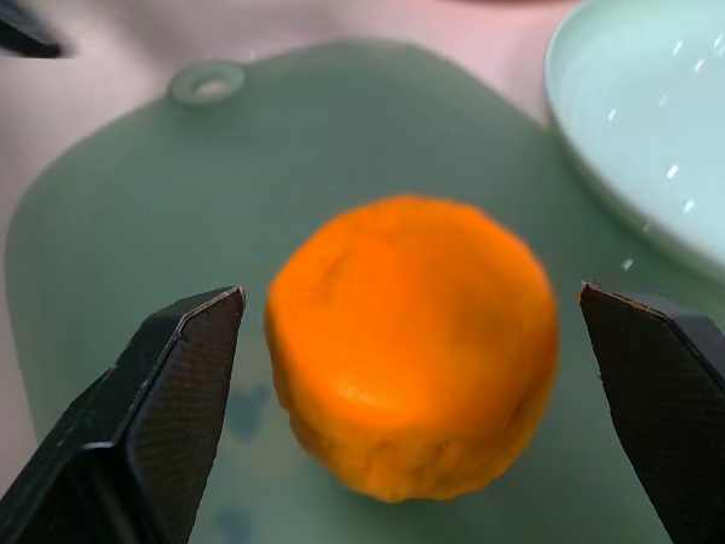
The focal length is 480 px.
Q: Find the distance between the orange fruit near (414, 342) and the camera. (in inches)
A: 3.2 in, roughly.
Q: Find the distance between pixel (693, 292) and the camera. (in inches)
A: 5.6 in, roughly.
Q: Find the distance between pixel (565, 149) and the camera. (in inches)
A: 7.0 in, roughly.
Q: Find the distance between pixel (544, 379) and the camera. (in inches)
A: 3.3 in, roughly.
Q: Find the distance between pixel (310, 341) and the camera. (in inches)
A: 3.3 in, roughly.
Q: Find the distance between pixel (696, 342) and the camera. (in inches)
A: 2.7 in, roughly.
